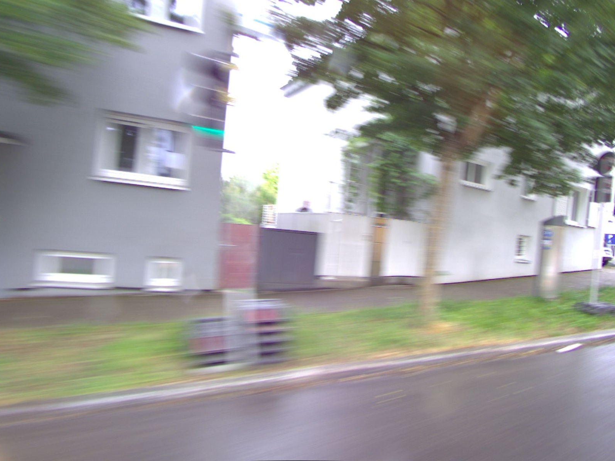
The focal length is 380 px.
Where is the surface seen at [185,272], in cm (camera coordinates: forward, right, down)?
(724, -234, 77)

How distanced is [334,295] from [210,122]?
498 centimetres

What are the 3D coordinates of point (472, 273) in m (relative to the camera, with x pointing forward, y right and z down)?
(10.52, 4.55, 1.15)

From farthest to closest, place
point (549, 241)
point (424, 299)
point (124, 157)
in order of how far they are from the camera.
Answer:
point (124, 157)
point (549, 241)
point (424, 299)

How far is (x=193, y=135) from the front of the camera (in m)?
7.19

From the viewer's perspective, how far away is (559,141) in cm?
638

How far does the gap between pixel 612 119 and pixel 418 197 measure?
4.79m

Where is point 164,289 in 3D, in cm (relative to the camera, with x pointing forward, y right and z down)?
(712, -273, 107)

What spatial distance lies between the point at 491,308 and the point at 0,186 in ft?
28.1

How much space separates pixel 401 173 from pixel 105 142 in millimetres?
7301

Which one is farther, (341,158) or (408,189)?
(341,158)

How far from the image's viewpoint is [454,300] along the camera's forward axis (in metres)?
7.03

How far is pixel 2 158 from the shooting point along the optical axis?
622 cm

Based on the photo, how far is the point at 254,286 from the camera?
7.85 meters

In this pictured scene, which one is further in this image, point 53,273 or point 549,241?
point 549,241

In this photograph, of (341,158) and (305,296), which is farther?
(341,158)

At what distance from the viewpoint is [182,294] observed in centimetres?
710

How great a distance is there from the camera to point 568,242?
13.2m

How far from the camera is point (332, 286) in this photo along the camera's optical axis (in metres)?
8.56

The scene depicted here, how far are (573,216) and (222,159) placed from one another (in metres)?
12.8

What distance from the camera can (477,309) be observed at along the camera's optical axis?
6.53 meters

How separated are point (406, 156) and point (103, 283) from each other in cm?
785

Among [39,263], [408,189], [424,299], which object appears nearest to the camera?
[424,299]
